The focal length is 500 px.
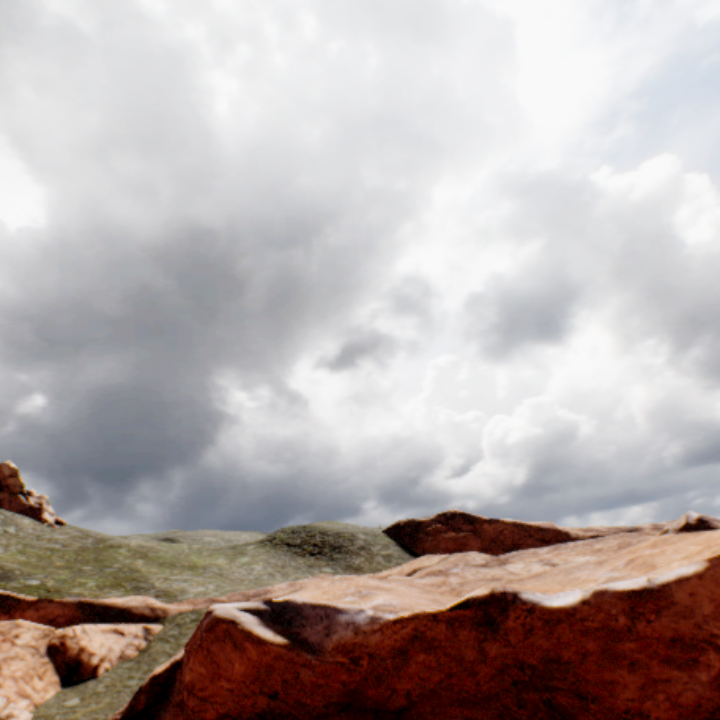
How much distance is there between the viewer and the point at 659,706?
1456cm

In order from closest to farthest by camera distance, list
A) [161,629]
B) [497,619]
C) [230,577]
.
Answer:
[497,619], [161,629], [230,577]

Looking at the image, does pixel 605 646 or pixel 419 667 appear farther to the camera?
pixel 419 667

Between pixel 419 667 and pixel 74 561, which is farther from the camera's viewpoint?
pixel 74 561

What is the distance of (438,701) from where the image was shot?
16772 millimetres

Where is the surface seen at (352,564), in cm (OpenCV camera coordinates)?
(-95, 2278, 5393)

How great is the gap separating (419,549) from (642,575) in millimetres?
48569

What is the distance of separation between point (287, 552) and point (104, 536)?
23647 millimetres

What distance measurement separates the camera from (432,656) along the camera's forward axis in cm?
1661

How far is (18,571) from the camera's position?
140 feet

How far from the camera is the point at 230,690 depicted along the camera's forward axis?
17783 mm

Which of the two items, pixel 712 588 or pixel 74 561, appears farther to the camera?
pixel 74 561

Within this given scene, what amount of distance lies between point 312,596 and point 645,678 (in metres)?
11.6

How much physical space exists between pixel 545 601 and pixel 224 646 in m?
11.6

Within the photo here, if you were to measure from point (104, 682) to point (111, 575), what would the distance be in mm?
22396

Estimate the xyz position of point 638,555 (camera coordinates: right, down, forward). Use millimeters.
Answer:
(10939, 7786, 19668)

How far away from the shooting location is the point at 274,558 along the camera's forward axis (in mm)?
55652

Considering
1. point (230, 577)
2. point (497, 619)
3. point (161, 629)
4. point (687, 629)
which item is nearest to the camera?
point (687, 629)

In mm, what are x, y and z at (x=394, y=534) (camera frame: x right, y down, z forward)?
(4499, 23559, 65648)

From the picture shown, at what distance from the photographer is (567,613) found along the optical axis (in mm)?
15411

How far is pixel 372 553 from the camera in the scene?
188 feet

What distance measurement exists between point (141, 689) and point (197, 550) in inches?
1642

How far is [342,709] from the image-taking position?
17417 mm
